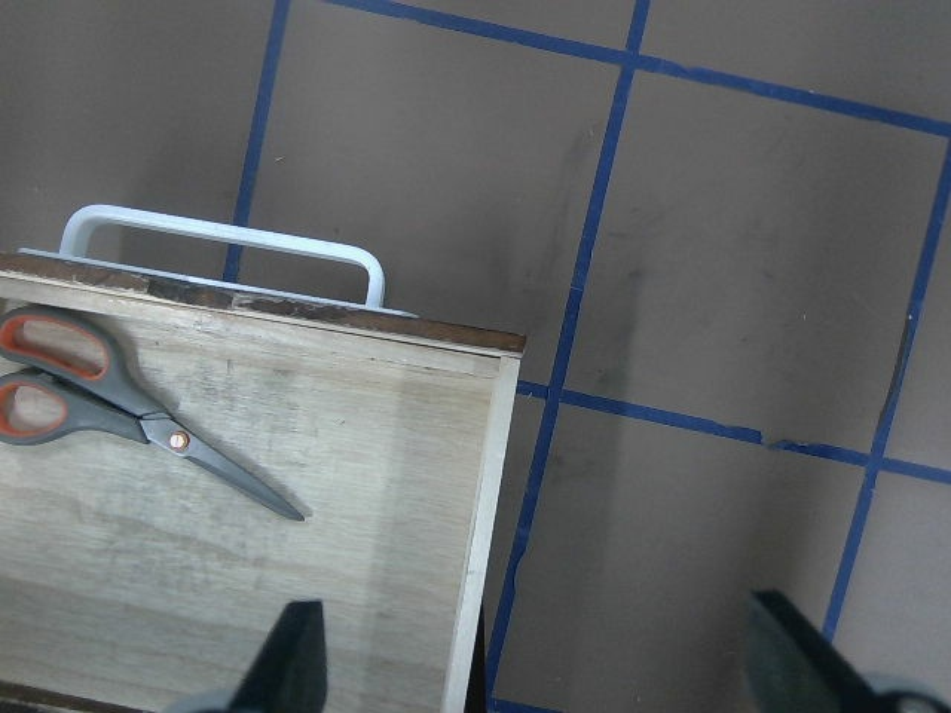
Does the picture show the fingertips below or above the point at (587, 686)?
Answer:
above
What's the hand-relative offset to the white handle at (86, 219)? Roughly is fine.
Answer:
0.21 metres to the left, 0.11 metres up and 0.20 metres forward
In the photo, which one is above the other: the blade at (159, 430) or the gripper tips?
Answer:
the blade at (159, 430)
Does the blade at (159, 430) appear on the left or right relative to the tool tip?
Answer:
left
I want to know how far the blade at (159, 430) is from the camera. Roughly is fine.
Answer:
0.38 metres
